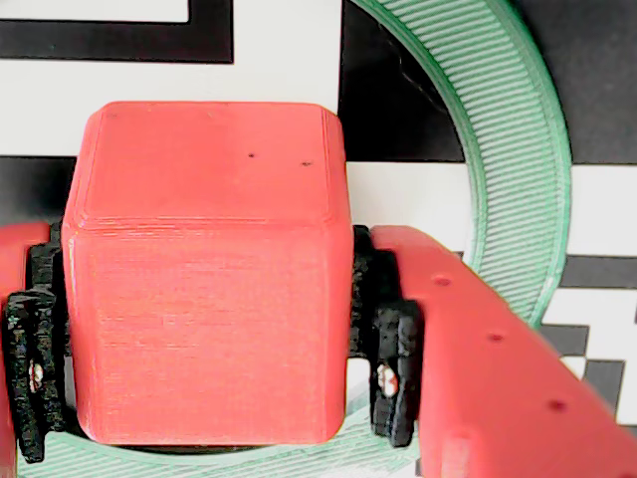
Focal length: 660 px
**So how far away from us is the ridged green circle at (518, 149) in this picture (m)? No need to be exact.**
Around 0.06 m

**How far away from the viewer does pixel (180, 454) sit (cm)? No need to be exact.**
Around 7 cm

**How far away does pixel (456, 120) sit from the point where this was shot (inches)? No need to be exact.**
Around 2 in

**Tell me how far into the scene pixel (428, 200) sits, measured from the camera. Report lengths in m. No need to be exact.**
Around 0.06 m

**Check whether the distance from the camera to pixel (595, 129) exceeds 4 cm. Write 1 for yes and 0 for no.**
1

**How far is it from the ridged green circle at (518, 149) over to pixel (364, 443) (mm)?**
Around 36 mm

